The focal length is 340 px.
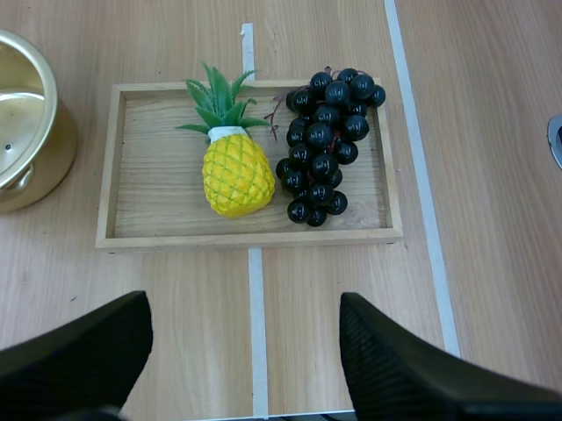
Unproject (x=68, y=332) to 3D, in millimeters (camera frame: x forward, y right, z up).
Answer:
(80, -51, -28)

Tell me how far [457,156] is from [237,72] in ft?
0.785

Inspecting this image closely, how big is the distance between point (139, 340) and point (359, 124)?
0.737 feet

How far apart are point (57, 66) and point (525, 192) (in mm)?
492

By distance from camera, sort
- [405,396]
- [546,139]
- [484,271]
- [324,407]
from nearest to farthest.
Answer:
1. [405,396]
2. [324,407]
3. [484,271]
4. [546,139]

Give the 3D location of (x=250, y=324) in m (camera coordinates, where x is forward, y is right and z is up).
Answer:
(0.291, -0.028, -0.094)

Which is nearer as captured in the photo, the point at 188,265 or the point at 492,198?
the point at 188,265

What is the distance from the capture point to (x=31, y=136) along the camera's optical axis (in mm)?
301

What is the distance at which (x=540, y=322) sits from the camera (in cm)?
29.5

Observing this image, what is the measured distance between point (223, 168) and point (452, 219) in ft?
0.711

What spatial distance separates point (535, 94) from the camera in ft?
1.163

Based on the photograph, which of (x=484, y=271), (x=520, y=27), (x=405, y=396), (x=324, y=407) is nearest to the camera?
(x=405, y=396)

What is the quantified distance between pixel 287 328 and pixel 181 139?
201 millimetres

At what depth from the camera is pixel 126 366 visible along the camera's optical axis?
0.099 metres

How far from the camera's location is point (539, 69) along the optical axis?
36.3 centimetres

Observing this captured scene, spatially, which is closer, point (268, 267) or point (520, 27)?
point (268, 267)

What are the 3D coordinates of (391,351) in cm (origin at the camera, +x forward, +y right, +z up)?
(7.4, 2.4, -3.0)

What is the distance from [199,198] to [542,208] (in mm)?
324

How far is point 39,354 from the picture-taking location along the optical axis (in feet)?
0.225

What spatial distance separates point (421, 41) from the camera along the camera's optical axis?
0.369 m

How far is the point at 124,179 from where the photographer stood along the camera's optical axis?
1.031 feet

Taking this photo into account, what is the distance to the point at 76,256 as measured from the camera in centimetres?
30.3
